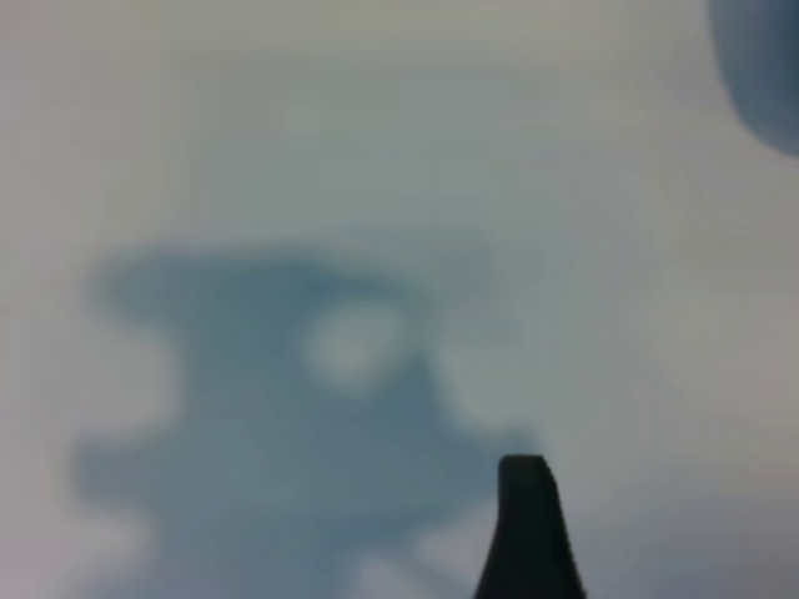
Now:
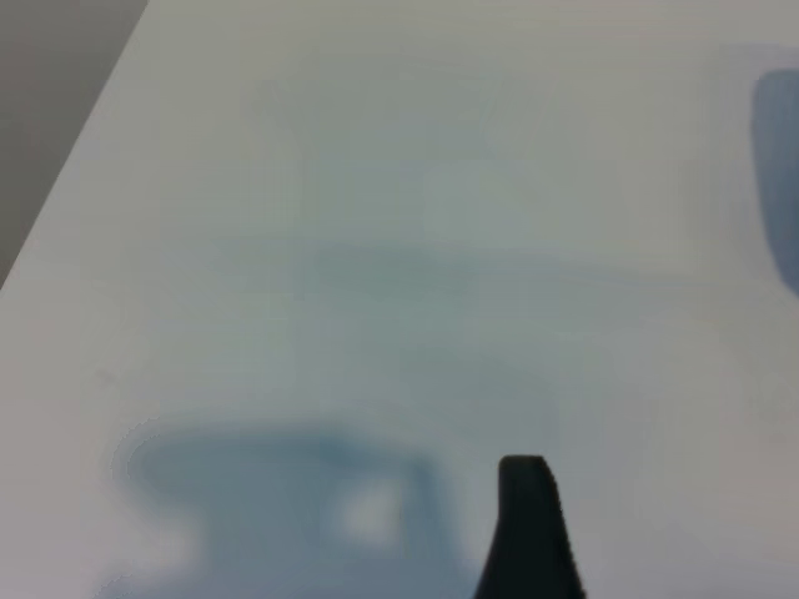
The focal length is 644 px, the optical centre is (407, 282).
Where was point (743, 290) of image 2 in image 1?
[713, 151]
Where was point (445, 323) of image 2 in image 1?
[393, 224]
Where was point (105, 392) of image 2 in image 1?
[27, 341]
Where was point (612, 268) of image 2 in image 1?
[572, 141]
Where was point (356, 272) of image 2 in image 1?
[289, 174]
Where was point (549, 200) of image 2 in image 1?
[500, 65]
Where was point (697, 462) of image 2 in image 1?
[665, 345]
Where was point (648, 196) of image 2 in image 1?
[610, 50]
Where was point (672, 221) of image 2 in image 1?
[636, 78]
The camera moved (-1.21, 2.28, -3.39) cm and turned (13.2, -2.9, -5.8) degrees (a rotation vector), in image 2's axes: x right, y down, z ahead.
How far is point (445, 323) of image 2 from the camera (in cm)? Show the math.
Match in image 1: (393, 224)
Lens distortion: small
Corrected for the turn = (393, 224) rotated by (-13.2, 2.9, 5.8) degrees = (424, 373)
Shift in y = 373 - 323 = 50 px
Pixels from centre = 373 - 282 = 91 px
Depth = (focal length * move down - pixels from centre * move ahead) / shift = (644 * 2.28 - 91 * (-3.39)) / 50 = (1468.32 - (-308.49)) / 50 = 1776.81 / 50 = 35.5 cm
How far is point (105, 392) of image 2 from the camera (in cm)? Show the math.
Match in image 1: (27, 341)
Lens distortion: small
Corrected for the turn = (27, 341) rotated by (-13.2, 2.9, 5.8) degrees = (44, 454)
Shift in y = 454 - 392 = 62 px
Pixels from centre = 454 - 282 = 172 px
Depth = (focal length * move down - pixels from centre * move ahead) / shift = (644 * 2.28 - 172 * (-3.39)) / 62 = (1468.32 - (-583.08)) / 62 = 2051.4 / 62 = 33.1 cm
